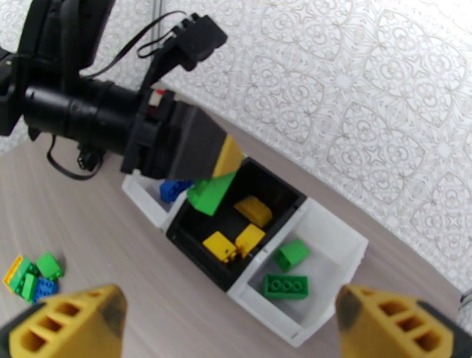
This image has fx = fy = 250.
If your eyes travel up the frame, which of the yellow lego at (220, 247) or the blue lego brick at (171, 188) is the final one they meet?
The blue lego brick
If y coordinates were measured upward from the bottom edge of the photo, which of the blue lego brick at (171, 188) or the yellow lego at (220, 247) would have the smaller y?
The yellow lego
